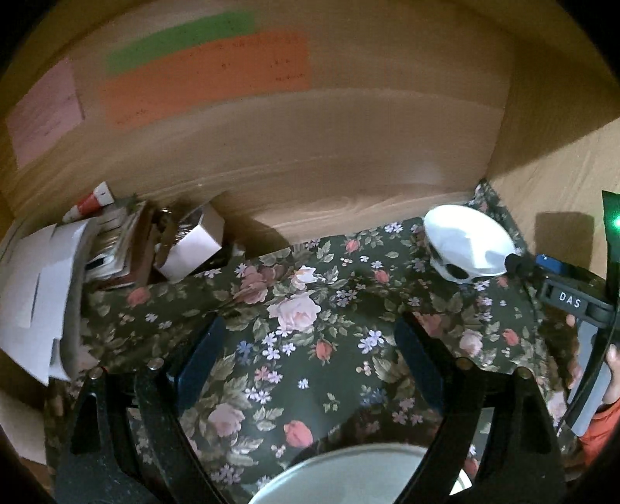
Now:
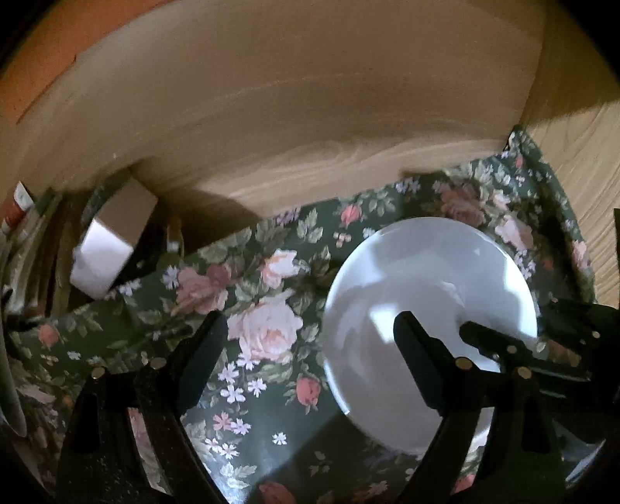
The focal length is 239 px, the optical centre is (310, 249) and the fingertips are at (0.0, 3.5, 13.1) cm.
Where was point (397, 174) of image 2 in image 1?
[387, 219]
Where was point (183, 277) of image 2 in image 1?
[248, 272]
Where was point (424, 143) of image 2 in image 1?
[407, 197]
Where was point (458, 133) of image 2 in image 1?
[434, 189]
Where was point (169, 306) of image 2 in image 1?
[234, 290]
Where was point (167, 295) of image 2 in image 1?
[236, 282]
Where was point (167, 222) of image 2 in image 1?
[233, 238]
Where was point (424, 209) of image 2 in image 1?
[404, 244]
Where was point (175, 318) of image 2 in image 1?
[233, 301]
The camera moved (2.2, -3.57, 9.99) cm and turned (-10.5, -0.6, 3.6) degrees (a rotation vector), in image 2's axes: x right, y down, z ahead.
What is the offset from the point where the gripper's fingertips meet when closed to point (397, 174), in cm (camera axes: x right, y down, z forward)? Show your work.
Match in image 1: (387, 219)
Lens distortion: small
Corrected for the turn = (387, 219) rotated by (10.5, 0.6, -3.6) degrees = (390, 168)
Shift in x = 390 - 397 = -7 px, too small to triangulate
Depth by eye ≈ 22.9 cm
Right of the camera ≈ 9.2 cm
Down from the camera ≈ -7.9 cm
From the fingertips = (right, down, depth) - fingertips = (9.2, -7.9, 22.9) - (0.0, 3.5, 13.1) = (9.2, -11.4, 9.8) cm
Between the fingers? no
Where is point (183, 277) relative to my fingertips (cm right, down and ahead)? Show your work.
Match in image 1: (248, 272)
Lens distortion: too large to triangulate
Depth by eye ≈ 14.0 cm
Right of the camera ≈ -8.3 cm
Down from the camera ≈ 1.8 cm
From the fingertips = (right, down, depth) - fingertips = (-8.3, 1.8, 14.0) - (0.0, 3.5, 13.1) = (-8.3, -1.7, 0.9) cm
Between the fingers? no
